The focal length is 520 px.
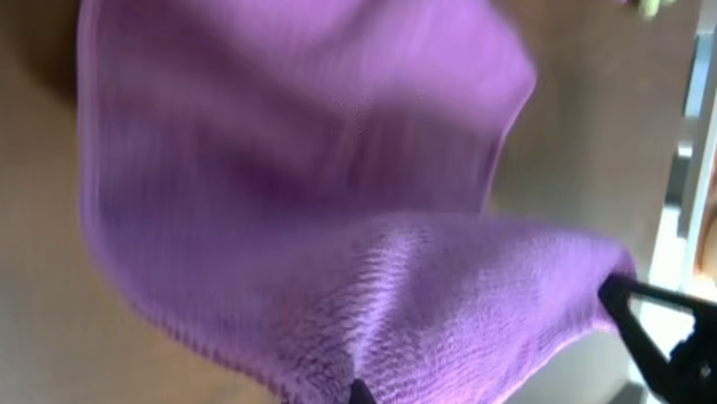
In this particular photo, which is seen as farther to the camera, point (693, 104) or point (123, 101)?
point (693, 104)

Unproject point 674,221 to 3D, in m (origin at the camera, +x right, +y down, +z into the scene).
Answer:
(0.655, 0.041, 1.114)

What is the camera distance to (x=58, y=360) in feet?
0.55

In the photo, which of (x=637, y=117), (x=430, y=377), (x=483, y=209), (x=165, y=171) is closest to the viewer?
(x=430, y=377)

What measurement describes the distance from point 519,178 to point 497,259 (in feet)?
0.78

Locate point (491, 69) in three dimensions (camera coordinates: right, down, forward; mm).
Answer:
(87, -87, 351)

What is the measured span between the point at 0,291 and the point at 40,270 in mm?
13

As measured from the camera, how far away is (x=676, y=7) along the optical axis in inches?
27.69

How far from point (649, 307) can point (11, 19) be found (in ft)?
1.05

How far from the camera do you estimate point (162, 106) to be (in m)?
0.18

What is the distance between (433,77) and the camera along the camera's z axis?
0.992 ft

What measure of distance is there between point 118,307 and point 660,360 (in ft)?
0.89

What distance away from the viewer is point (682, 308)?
0.933 ft

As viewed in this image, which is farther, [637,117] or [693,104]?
[693,104]

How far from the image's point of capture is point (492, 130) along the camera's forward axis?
1.212 feet

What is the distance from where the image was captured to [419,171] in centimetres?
30.8

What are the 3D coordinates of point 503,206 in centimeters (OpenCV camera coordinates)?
(11.3, 0.4, 41.3)

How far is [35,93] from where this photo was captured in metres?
0.15

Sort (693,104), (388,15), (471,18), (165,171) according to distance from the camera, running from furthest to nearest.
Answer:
(693,104), (471,18), (388,15), (165,171)

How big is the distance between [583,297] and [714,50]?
1.03 m

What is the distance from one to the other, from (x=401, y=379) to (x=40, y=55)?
140mm

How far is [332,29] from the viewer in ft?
0.77

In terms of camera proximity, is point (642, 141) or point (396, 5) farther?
point (642, 141)
